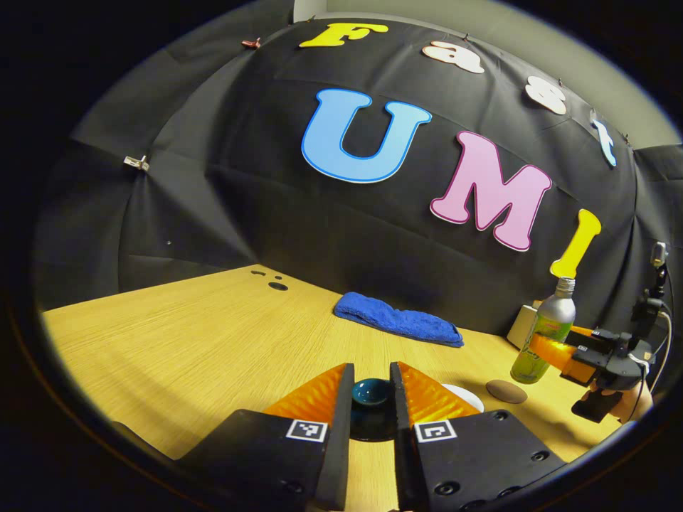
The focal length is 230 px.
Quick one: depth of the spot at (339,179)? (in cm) The spot at (339,179) sits about 63.0 cm away.
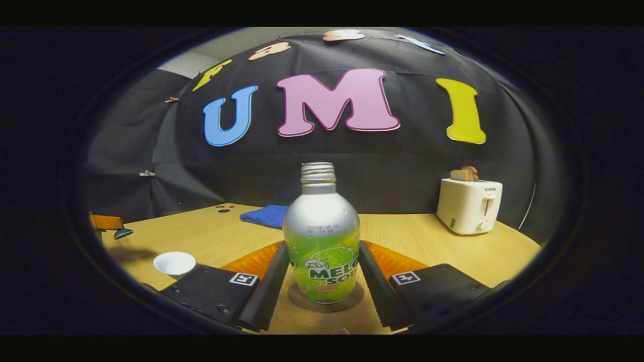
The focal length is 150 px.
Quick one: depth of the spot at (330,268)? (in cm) The spot at (330,268) sits about 10.8 cm away.
